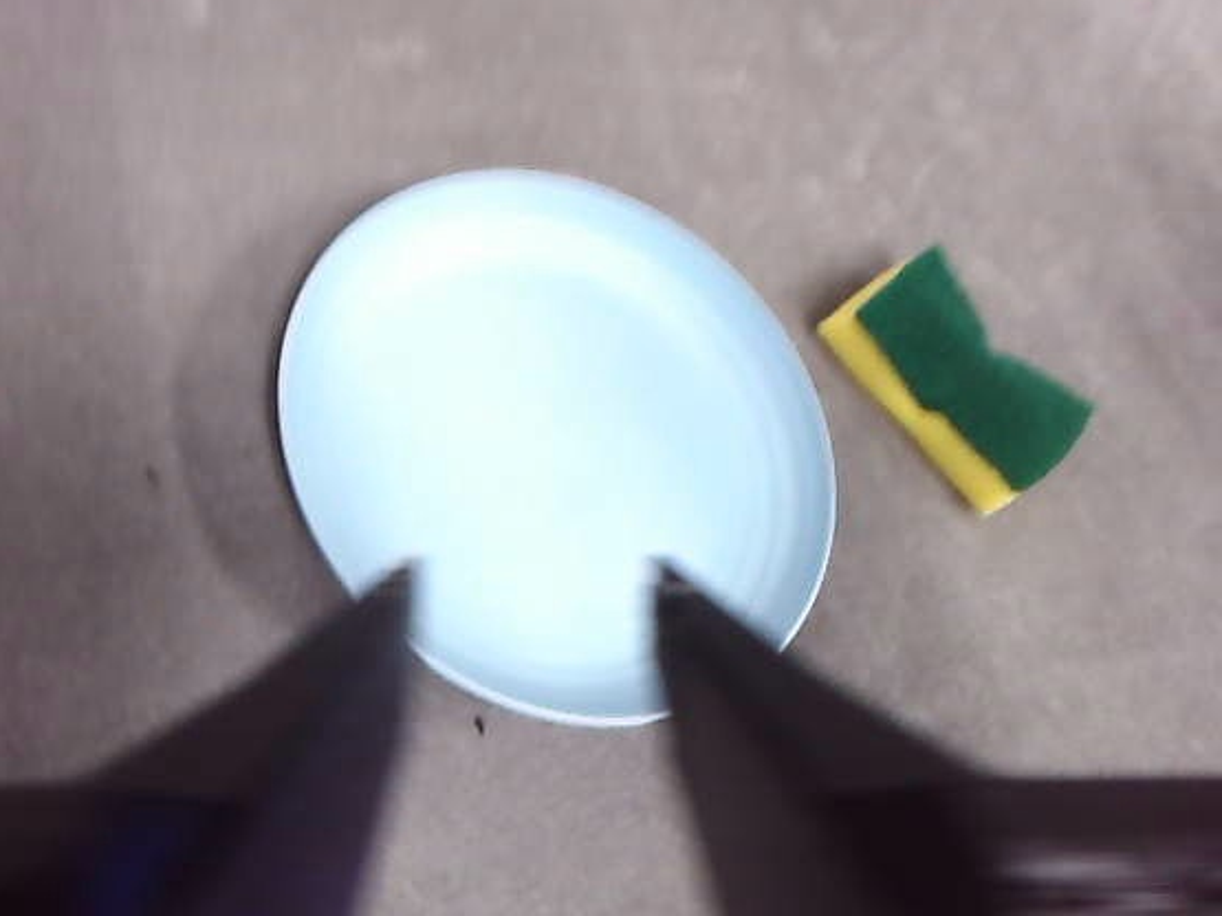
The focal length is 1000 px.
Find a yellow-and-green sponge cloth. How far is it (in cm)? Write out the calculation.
Pixel: (989, 419)
Edge pixels: (868, 284), (1047, 472)
Size in the image = √((1047 - 868)² + (472 - 284)²) = 260 px
True size ≈ 10.4 cm
Depth = focal length × true size / size in the image = 1000 × 10.4 / 260 = 40.0 cm
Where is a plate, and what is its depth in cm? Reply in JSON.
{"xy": [540, 397], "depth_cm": 36.3}
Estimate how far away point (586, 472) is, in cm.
35.6
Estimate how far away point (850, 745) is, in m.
0.084
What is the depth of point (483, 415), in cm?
35.1
